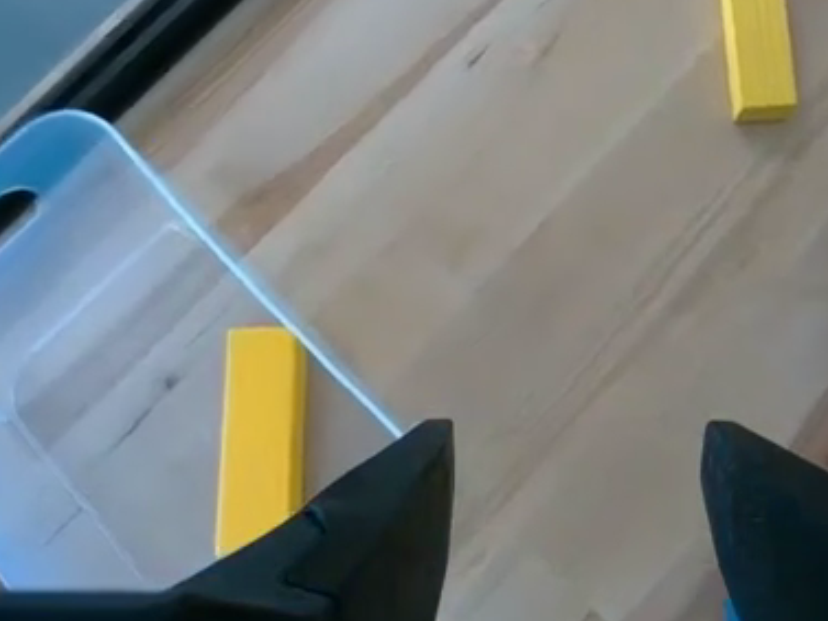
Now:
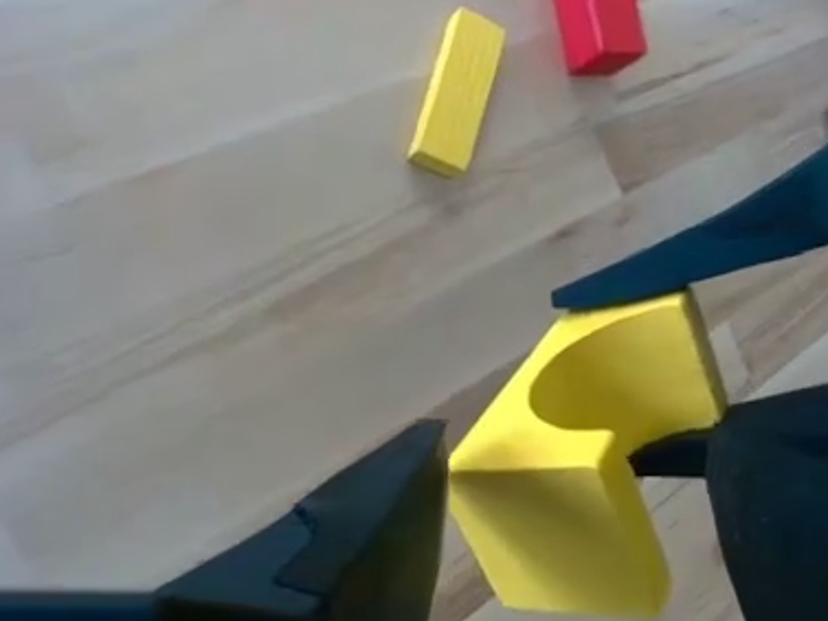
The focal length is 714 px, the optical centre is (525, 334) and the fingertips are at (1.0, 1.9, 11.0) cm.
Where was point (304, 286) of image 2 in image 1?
[692, 274]
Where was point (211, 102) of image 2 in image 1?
[553, 156]
